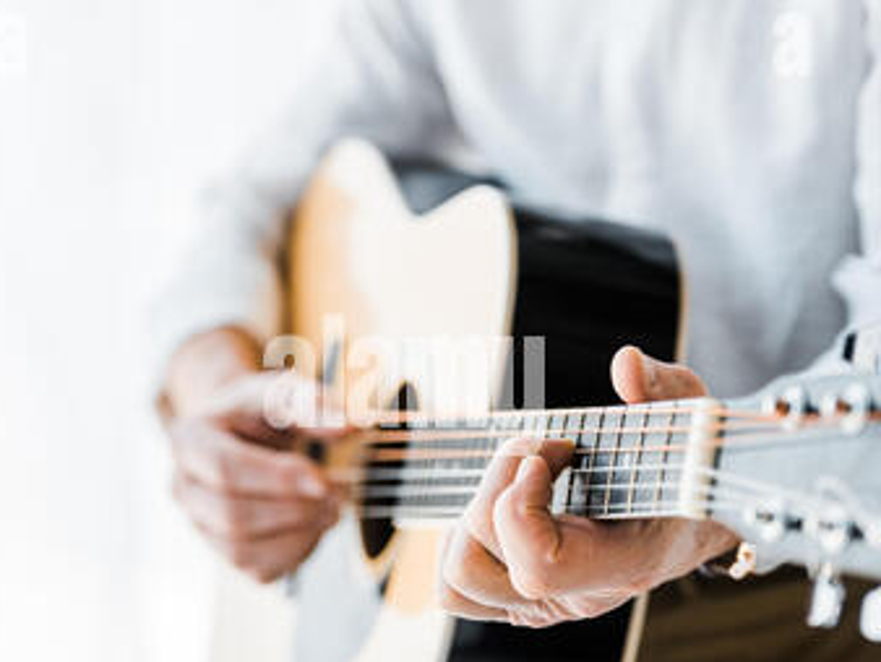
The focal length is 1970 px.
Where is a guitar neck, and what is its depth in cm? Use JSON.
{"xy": [585, 488], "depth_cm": 106.3}
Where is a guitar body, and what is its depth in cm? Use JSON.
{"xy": [381, 569], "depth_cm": 136.6}
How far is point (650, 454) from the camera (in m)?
1.03
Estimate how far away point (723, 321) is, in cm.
122.1
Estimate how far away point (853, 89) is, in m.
1.13
